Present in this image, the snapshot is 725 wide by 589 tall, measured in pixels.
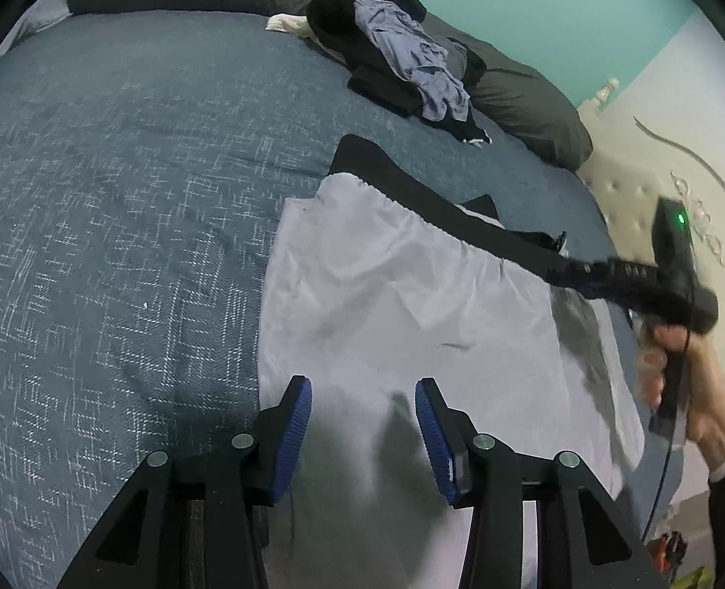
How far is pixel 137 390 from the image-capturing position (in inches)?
3.79

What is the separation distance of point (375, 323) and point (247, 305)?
69 millimetres

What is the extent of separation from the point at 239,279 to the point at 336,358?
0.07 metres

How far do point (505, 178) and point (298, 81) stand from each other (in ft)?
1.31

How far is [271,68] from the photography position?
0.31 meters

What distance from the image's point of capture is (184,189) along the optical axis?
0.506ft

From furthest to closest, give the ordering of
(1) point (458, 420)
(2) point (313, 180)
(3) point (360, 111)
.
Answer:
(3) point (360, 111) > (2) point (313, 180) > (1) point (458, 420)

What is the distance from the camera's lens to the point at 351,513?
110mm

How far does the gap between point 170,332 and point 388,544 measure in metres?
0.14

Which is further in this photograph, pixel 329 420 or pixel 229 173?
pixel 229 173

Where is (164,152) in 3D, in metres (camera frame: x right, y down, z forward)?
(-0.142, -0.103, 0.160)

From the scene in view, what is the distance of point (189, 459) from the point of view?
0.07 meters

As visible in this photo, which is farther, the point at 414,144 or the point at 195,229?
the point at 414,144

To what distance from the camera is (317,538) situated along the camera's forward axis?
99 mm

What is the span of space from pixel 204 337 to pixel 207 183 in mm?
105

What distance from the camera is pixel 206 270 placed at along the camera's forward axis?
0.459ft

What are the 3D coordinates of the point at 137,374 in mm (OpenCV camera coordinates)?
(-99, 34, 99)

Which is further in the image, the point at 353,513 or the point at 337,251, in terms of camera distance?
the point at 337,251

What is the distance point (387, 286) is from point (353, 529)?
0.441 ft

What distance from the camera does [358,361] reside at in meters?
0.15

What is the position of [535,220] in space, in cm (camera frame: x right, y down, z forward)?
(31.3, -13.6, 46.0)

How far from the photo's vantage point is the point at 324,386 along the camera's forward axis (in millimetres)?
137

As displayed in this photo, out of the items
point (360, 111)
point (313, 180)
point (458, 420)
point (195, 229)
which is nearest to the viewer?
point (458, 420)
